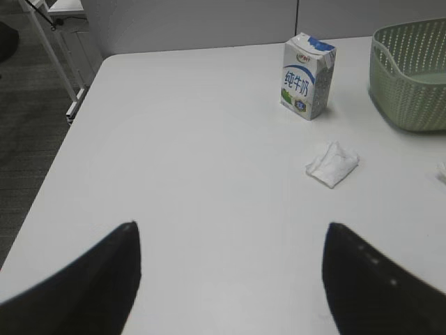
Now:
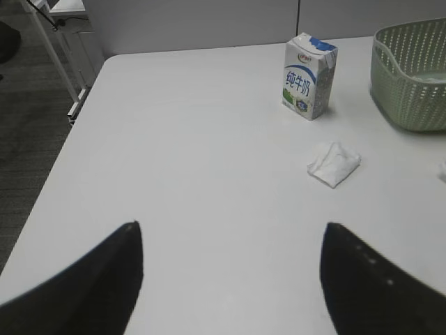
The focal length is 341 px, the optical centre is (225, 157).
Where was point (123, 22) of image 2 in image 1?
[122, 22]
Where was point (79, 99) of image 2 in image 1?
[78, 99]
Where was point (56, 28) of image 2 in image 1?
[55, 28]
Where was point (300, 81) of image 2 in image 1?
[298, 81]
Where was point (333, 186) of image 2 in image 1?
[331, 186]
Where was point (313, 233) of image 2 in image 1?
[312, 233]
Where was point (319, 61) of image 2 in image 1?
[318, 61]
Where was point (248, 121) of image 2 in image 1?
[247, 121]
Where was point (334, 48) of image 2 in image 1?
[333, 48]
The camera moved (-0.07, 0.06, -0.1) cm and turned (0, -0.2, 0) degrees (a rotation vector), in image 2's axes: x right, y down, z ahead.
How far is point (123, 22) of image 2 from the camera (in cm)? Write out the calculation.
Match in image 1: (122, 22)
Lens distortion: small
Corrected for the turn = (122, 22) rotated by (0, 0.2, 0) degrees = (123, 22)
Shift in x = 123 - 123 = 0 px, too small to triangulate
Depth ≈ 63.4 cm
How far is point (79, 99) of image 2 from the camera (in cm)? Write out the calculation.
Match in image 1: (78, 99)
Lens distortion: small
Corrected for the turn = (78, 99) rotated by (0, 0.2, 0) degrees = (79, 99)
Shift in x = 79 - 79 = 0 px, too small to triangulate
Depth ≈ 136.1 cm
